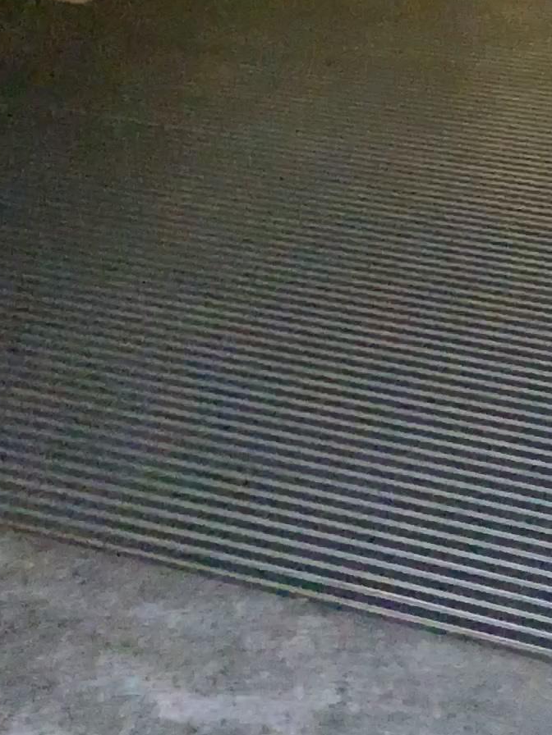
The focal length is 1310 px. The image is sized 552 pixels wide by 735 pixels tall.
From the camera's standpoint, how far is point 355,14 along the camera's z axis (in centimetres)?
384

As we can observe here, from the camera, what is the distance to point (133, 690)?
73.5 inches

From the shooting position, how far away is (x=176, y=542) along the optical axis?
209 centimetres

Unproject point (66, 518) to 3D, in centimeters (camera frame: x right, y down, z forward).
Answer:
(-33, 24, 214)

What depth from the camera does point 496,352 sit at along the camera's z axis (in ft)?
8.17

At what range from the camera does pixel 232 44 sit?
3.65 meters

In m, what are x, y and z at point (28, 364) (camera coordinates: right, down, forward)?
(-0.46, -0.01, 2.47)

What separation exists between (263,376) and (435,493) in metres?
0.43

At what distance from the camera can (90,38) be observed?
3679mm

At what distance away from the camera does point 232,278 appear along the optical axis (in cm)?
271

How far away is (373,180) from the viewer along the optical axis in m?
3.03

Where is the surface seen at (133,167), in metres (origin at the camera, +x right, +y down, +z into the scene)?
(-0.34, -0.47, 3.08)

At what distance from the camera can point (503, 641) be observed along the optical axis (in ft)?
6.30
